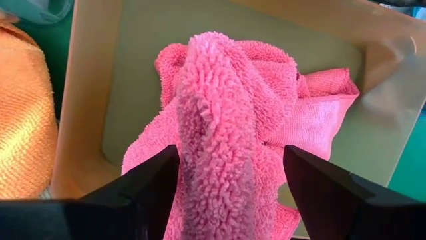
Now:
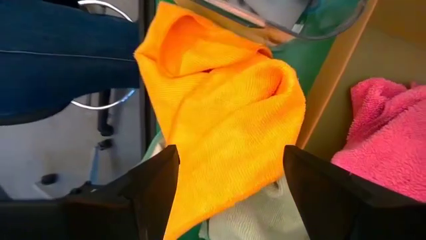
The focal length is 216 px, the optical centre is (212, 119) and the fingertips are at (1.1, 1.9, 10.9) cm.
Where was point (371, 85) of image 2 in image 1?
[163, 55]
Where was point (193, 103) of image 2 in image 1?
out of view
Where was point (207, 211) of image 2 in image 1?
out of view
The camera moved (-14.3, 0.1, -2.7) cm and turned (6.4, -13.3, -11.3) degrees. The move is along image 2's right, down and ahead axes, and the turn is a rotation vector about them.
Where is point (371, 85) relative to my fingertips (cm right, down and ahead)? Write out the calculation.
In image 1: (163, 55)
Lens distortion: small
Without the rotation = (163, 55) rotated by (-6.4, 13.3, 11.3) degrees = (225, 78)
Disparity in x = 225 - 371 = -146 px
Pixels from centre = 225 - 212 = 13 px
Depth = (focal length · move right - pixels from centre · move ahead) / disparity = (216 · (-14.3) - 13 · (-2.7)) / (-146) = (-3088.8 - (-35.1)) / (-146) = -3053.7 / (-146) = 20.9 cm
Right of the camera ≈ 15.6 cm
Down from the camera ≈ -3.3 cm
Offset = (right, down, depth) - fingertips = (15.6, -3.3, 20.9) - (1.1, 1.9, 10.9) = (14.5, -5.2, 10.0) cm
Between the fingers? no
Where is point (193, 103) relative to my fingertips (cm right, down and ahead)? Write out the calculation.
In image 1: out of view, so can't triangulate
Estimated depth ≈ 20.6 cm
Right of the camera = (x - centre x) · depth / focal length = (193 - 212) · 20.6 / 216 = -1.8 cm
Down from the camera = (y - centre y) · depth / focal length = (103 - 119) · 20.6 / 216 = -1.5 cm
Offset = (right, down, depth) - fingertips = (-1.8, -1.5, 20.6) - (1.1, 1.9, 10.9) = (-2.9, -3.4, 9.7) cm
Between the fingers? no
